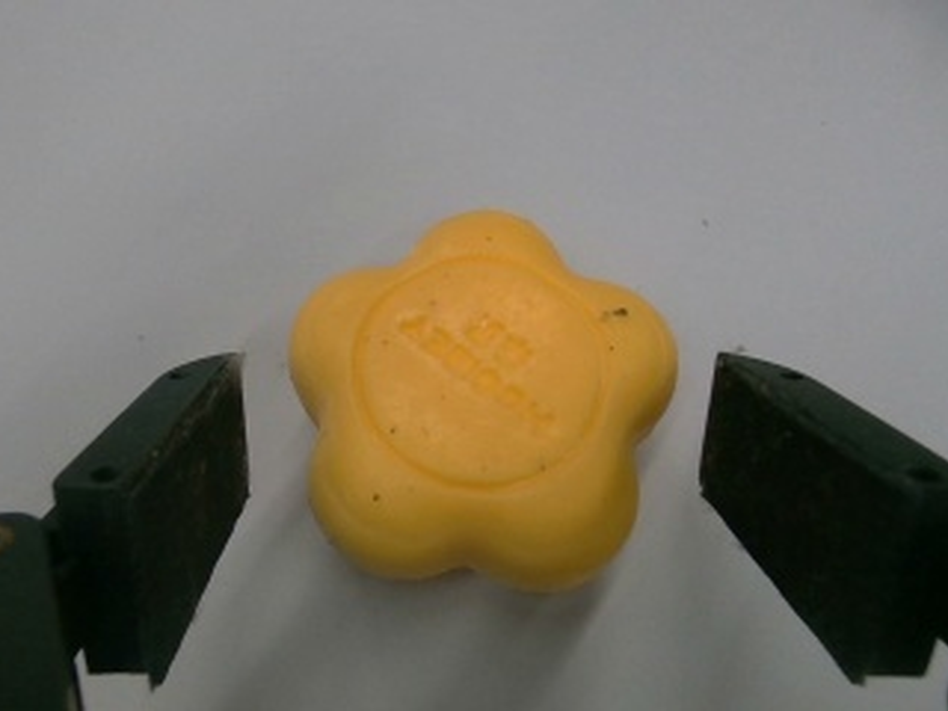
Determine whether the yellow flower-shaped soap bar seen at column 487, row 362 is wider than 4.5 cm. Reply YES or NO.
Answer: YES
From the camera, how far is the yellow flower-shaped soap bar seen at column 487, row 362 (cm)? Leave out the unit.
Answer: 10.0
